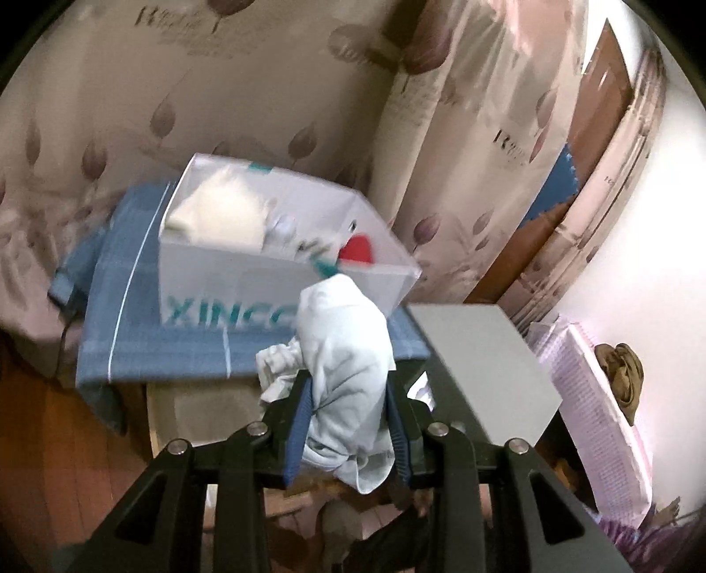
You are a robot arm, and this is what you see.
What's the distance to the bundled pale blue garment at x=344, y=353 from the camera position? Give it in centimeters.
It's 10.6 cm away.

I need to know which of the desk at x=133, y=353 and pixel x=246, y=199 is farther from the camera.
Pixel x=246, y=199 is further.

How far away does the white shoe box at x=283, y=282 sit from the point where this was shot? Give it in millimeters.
255 mm or so.

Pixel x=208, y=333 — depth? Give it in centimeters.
26.3 cm.

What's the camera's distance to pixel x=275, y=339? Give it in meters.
About 0.300 m.

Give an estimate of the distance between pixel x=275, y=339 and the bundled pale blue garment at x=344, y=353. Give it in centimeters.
Just about 21.1 cm.

